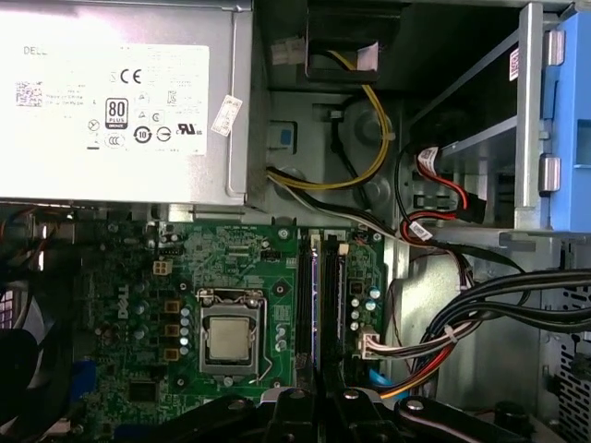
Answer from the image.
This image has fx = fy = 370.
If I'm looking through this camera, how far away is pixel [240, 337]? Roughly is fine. 28 centimeters from the camera.
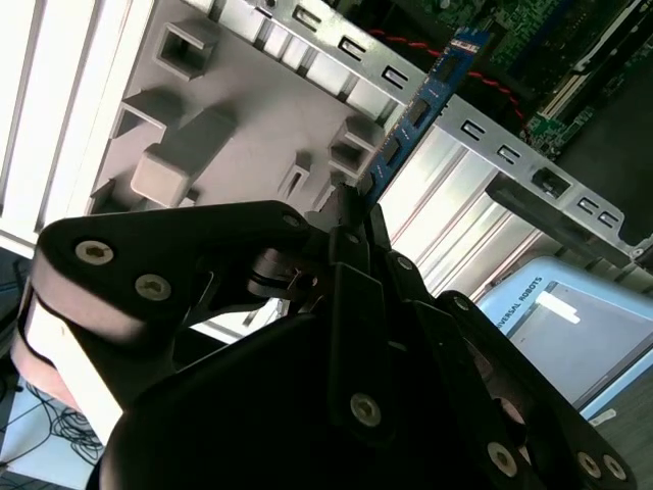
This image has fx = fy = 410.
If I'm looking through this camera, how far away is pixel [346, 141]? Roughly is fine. 34 centimeters from the camera.
